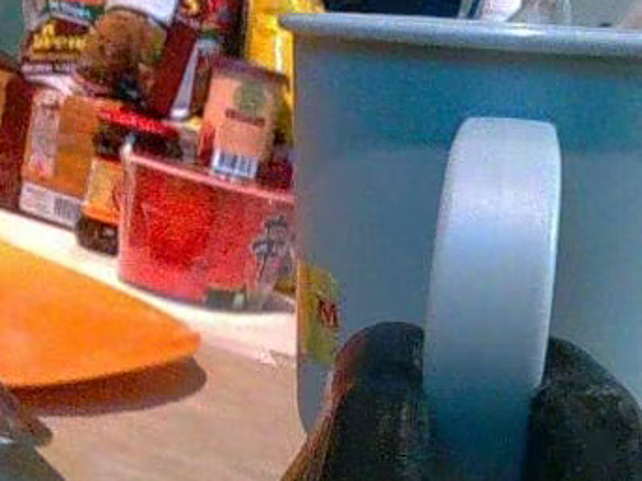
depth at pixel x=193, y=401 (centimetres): 31.2
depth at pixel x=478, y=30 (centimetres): 10.0
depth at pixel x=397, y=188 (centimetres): 11.4
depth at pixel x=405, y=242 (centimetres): 11.5
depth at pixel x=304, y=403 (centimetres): 15.5
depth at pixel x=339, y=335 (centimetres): 13.2
